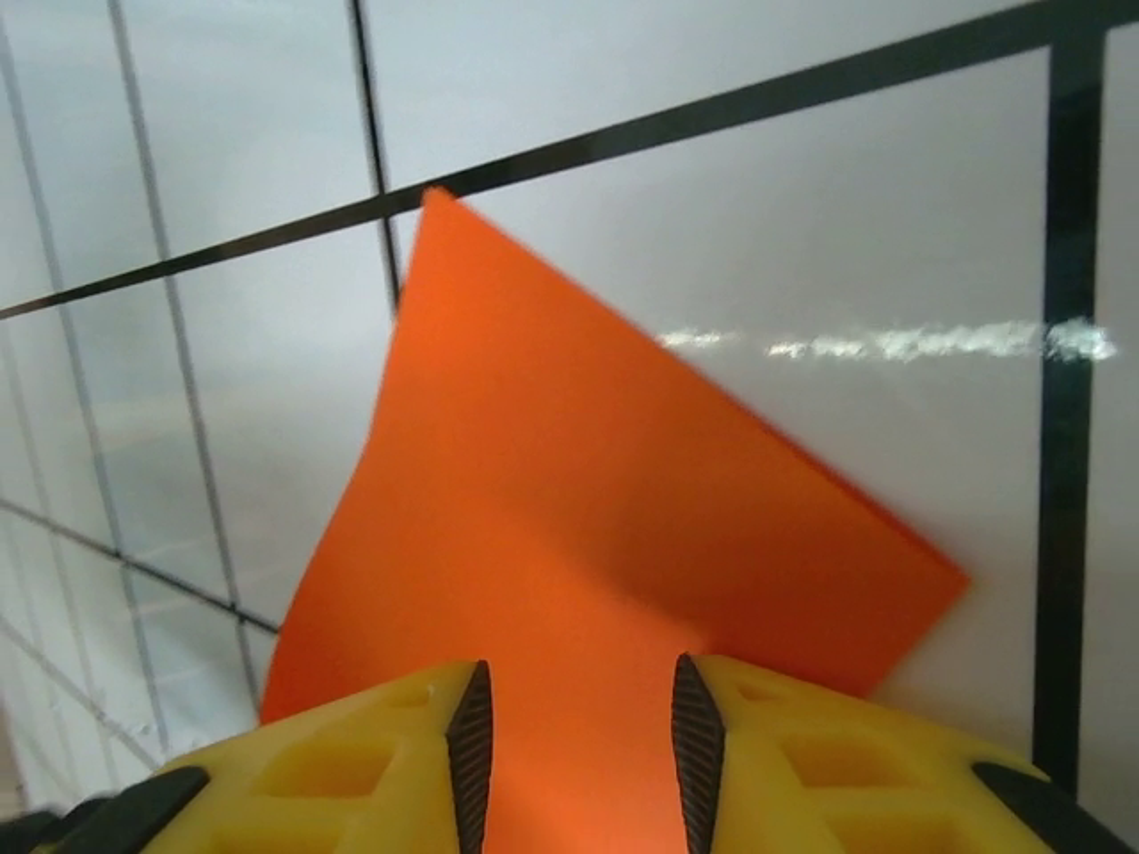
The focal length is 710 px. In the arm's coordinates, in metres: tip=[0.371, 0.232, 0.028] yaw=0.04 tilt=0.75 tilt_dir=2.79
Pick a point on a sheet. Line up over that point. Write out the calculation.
Sheet: at (570, 516)
Going straight down, the gripper lands at: (652, 648)
Gap right in the image ≈ -0.015 m
Gap up in the image ≈ 0.018 m
Image right, in the arm's axes = (cos(yaw), sin(yaw)) = (cos(0.04), sin(0.04)) = (0.999, 0.040)
Image up, in the arm's axes = (-sin(yaw), cos(yaw)) = (-0.040, 0.999)
Move = gap right × image right + gap up × image up = -0.015 × (0.999, 0.040) + 0.018 × (-0.040, 0.999) = (-0.016, 0.017) m
Goal = tip + move = (0.371, 0.232) + (-0.016, 0.017) = (0.355, 0.249) m
Distance to move = √((-0.016)² + 0.017²) = 0.023 m
Already lined up (within 0.02 m)? 0.023 ≥ 0.02, so no
